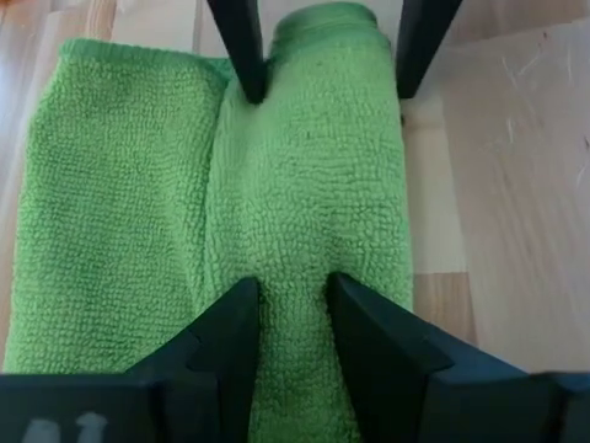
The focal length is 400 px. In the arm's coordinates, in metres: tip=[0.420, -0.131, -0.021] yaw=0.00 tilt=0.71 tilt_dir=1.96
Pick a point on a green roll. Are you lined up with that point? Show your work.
Green roll: pixel (290, 265)
Where the gripper would land if lowered straight down: (293, 295)
Gap right in the image ≈ 0.002 m
Gap up in the image ≈ 0.006 m
Image right, in the arm's axes = (cos(yaw), sin(yaw)) = (cos(0.00), sin(0.00)) = (1.000, 0.000)
Image up, in the arm's axes = (-sin(yaw), cos(yaw)) = (0.000, 1.000)
Move = gap right × image right + gap up × image up = 0.002 × (1.000, 0.000) + 0.006 × (0.000, 1.000) = (0.002, 0.006) m
New position = tip + move = (0.420, -0.131) + (0.002, 0.006) = (0.422, -0.125) m
Distance to move = √(0.002² + 0.006²) = 0.006 m
Lined up (within 0.02 m)? 0.006 < 0.02, so yes
